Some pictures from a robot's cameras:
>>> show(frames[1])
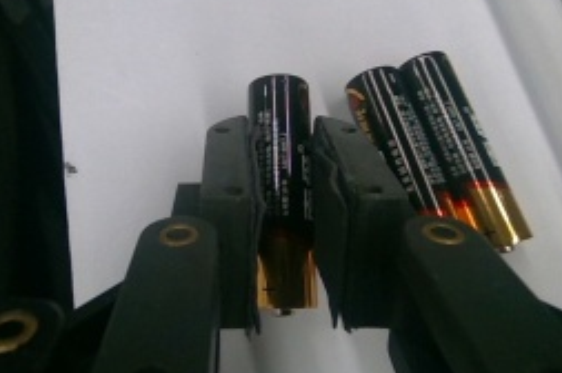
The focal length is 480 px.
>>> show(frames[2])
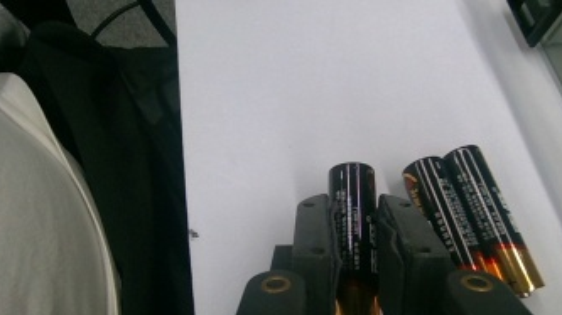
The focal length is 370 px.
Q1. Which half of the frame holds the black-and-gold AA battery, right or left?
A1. right

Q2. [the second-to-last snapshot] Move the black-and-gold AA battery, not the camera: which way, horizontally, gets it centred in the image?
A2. left

